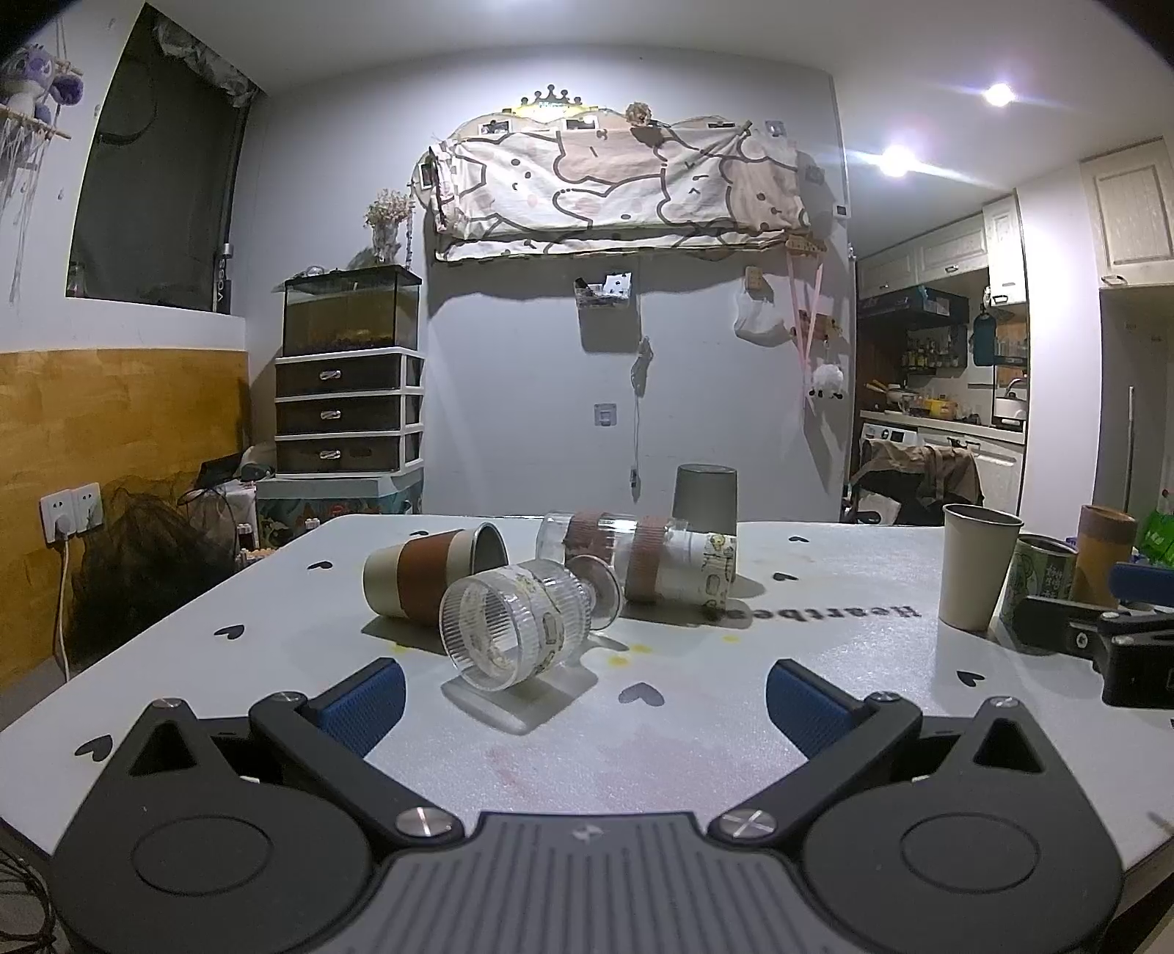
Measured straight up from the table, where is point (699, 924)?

It's 0.140 metres up.

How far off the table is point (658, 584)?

Its height is 0.026 metres.

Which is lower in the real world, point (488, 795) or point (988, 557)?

It's point (488, 795).

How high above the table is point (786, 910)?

It's 0.140 metres up.

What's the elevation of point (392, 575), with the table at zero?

It's 0.047 metres up.

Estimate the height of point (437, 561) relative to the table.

It's 0.062 metres up.

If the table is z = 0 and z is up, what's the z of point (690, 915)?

Its height is 0.140 metres.

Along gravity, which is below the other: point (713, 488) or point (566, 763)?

Point (566, 763) is lower.

